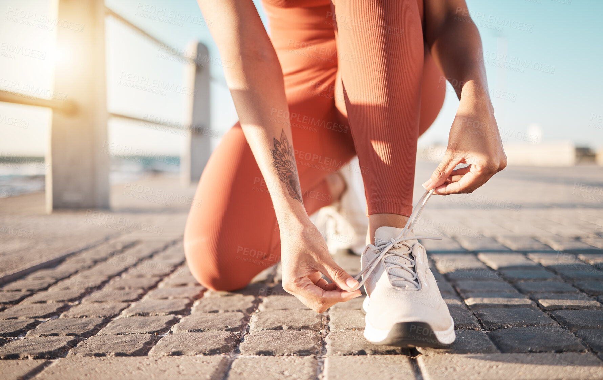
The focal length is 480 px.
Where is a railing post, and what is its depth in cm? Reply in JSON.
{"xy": [197, 115], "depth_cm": 318.2}
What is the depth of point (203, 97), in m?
3.210
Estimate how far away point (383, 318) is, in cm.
58.7
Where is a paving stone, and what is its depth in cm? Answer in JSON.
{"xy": [535, 339], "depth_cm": 61.7}
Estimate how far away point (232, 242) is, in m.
0.833
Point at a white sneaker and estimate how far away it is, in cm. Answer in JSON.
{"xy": [403, 291], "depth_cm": 60.2}
